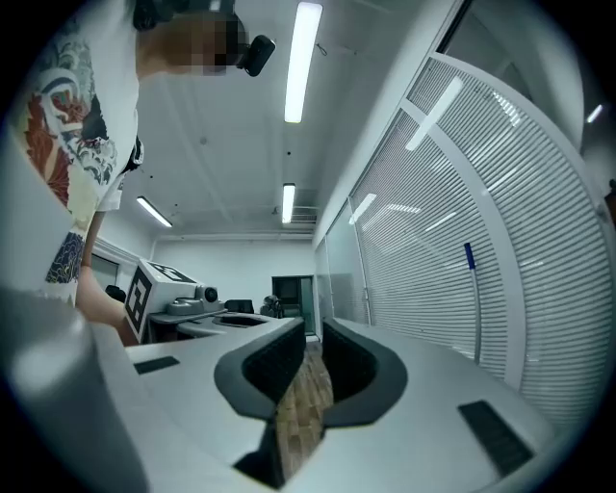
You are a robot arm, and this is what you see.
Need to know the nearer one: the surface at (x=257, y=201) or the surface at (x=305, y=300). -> the surface at (x=257, y=201)
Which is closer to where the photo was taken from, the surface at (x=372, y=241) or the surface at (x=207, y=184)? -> the surface at (x=372, y=241)
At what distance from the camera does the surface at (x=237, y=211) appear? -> approx. 3.80 meters
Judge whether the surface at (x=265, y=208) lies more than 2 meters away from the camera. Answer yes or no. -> yes
